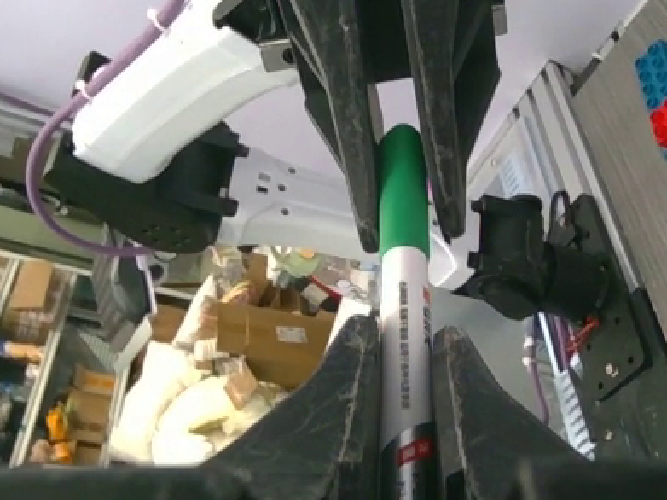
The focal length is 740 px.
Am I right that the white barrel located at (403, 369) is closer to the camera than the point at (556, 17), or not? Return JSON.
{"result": true}
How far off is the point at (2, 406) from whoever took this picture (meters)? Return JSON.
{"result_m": 4.29}
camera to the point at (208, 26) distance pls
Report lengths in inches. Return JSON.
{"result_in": 14}
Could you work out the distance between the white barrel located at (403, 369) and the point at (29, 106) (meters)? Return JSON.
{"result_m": 0.87}
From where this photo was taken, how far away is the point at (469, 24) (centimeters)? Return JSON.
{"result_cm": 20}
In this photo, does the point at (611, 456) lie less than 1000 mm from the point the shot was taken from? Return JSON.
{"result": true}
